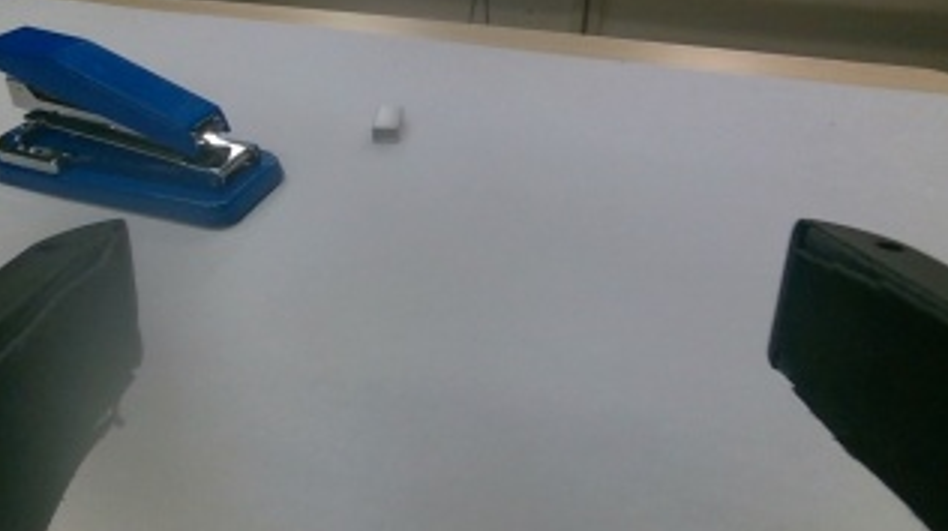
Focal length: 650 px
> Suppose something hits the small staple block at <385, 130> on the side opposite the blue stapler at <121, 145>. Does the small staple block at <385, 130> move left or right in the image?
left
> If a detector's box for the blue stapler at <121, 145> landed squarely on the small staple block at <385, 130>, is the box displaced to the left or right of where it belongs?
right
